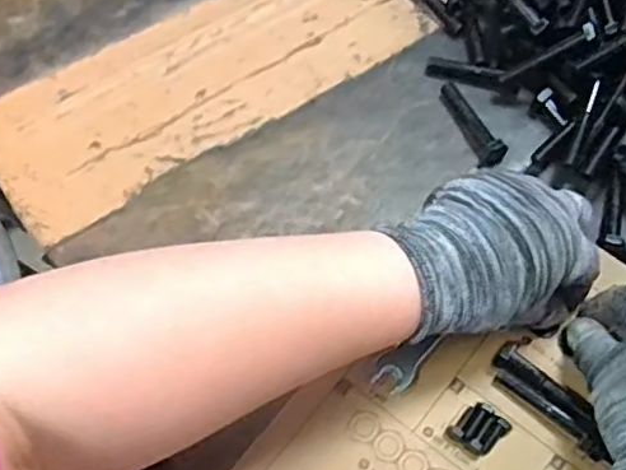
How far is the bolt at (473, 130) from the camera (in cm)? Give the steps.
Edge pixels: (448, 82), (495, 166)
Actual size ≈ 5.9 cm
Size in the image = sqrt((495 - 448)^2 + (166 - 82)^2) = 96 px
Focal length ≈ 730 px
Distance from the camera = focal length * actual size / size in the image = 730 * 5.9 / 96 = 44.9 cm
